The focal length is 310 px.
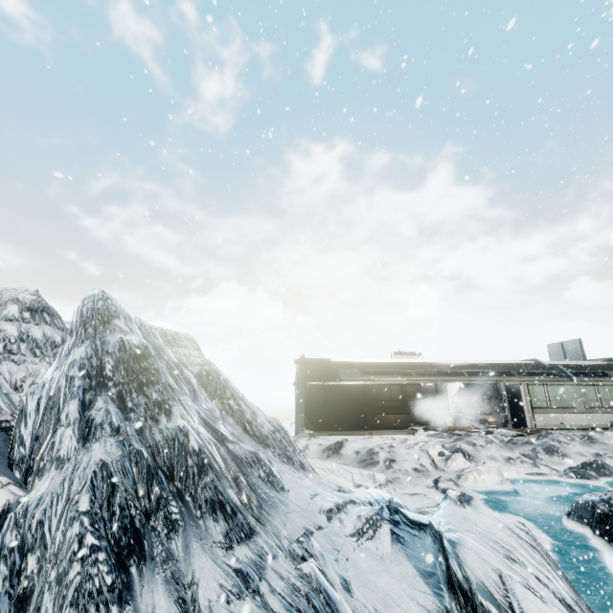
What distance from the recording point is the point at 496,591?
3.37 metres

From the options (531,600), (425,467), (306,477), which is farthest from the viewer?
(425,467)

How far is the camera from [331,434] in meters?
17.1

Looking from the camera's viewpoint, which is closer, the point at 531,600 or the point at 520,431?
the point at 531,600

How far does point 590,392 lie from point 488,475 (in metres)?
14.7

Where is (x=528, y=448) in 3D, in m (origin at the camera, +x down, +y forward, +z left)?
(6.78, 14.62, -10.57)

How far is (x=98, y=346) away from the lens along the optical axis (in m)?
5.66

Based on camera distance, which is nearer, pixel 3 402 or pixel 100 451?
pixel 100 451

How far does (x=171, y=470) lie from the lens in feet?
13.5

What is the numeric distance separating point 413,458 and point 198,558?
11028mm

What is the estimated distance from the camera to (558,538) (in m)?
7.46

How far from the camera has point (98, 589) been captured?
9.62 feet

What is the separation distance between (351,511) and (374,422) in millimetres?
13908

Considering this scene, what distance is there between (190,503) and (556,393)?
24031 millimetres

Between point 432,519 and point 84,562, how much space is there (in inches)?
177

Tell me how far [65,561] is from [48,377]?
353cm

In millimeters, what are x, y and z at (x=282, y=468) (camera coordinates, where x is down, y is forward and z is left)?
(3433, 6480, 516)

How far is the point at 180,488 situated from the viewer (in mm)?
3953

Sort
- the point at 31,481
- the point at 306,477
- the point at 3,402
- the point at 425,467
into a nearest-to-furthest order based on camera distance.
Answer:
the point at 31,481
the point at 3,402
the point at 306,477
the point at 425,467

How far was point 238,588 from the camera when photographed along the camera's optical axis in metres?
3.12

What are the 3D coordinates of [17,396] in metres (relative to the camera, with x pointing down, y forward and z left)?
(1.74, 5.95, 5.61)

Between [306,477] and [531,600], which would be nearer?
[531,600]

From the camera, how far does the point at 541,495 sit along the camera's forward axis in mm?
10727
